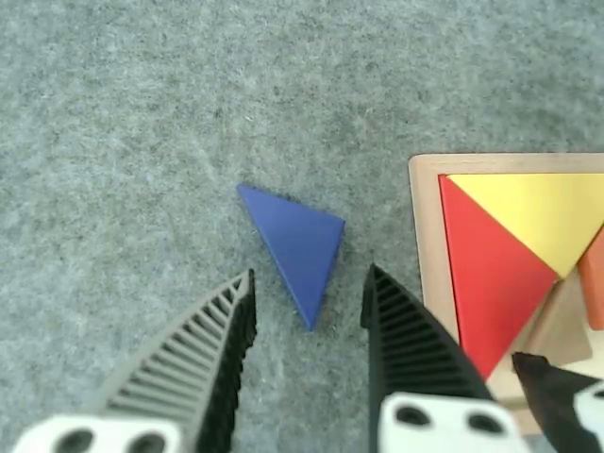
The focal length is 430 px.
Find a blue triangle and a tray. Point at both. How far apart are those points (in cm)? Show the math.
Blue triangle: pixel (293, 247), depth ≈ 17.4 cm
Tray: pixel (423, 217), depth ≈ 19.0 cm
Difference in the image plane ≈ 5.9 cm
Depth difference = 19.0 - 17.4 = 1.6 cm
Total distance = √(difference in the image plane² + depth difference²) = √(5.9² + 1.6²) = 6.1 cm
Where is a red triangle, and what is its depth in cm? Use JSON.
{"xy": [481, 274], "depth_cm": 18.5}
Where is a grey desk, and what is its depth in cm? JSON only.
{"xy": [113, 93], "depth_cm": 18.9}
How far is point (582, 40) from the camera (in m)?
0.233
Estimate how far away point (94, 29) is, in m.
0.195
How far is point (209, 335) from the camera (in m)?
0.100
